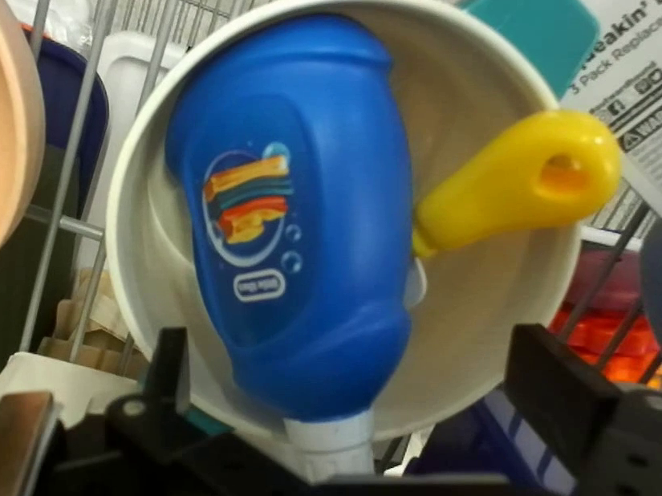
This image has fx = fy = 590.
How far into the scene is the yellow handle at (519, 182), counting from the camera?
13.9 cm

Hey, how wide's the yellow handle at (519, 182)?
2.6 cm

